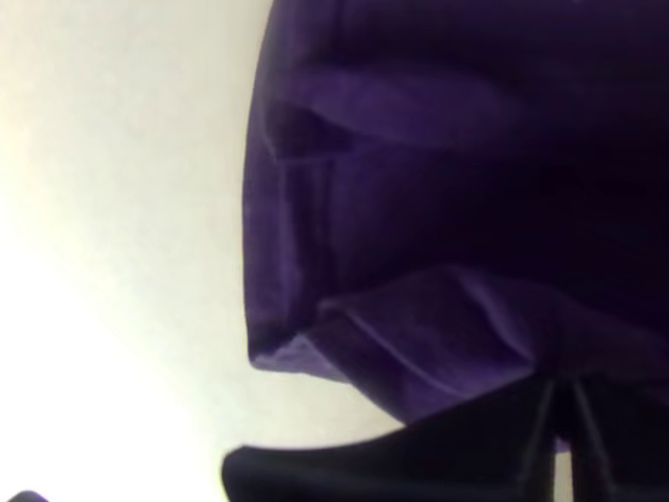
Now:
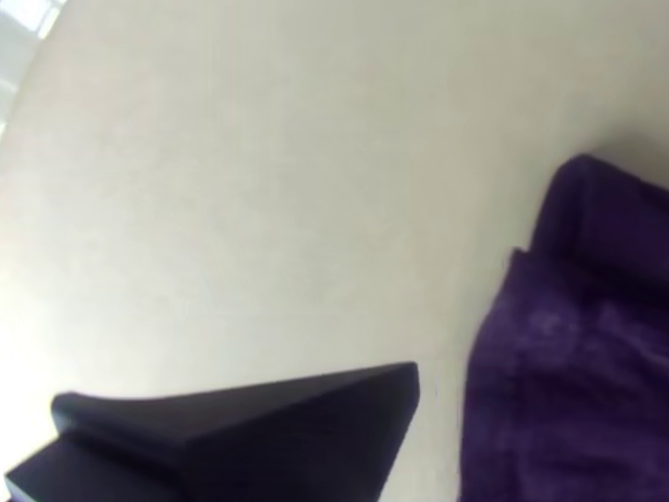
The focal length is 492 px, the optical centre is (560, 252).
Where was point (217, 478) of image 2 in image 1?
on the gripper
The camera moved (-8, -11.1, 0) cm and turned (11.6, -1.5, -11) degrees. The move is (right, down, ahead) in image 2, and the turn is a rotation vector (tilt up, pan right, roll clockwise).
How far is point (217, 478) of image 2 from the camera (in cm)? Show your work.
Match in image 1: it moves with the camera, so can't triangulate
Depth ≈ 4.3 cm
